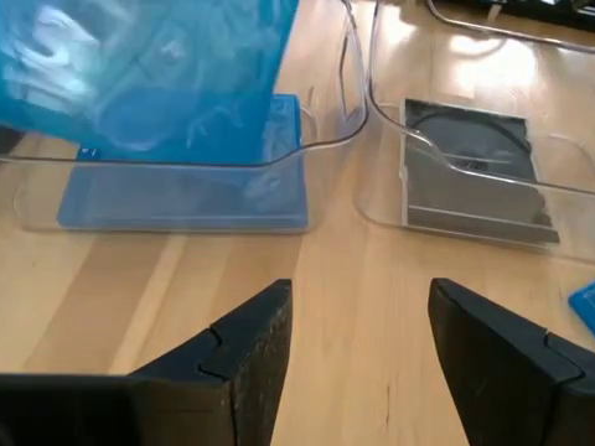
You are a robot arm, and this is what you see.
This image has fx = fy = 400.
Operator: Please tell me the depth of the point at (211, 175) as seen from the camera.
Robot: About 321 millimetres
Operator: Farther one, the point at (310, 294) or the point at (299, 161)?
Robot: The point at (299, 161)
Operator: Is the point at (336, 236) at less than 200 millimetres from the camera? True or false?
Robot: False
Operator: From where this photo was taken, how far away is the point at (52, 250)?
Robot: About 280 millimetres
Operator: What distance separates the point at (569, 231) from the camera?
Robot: About 330 millimetres
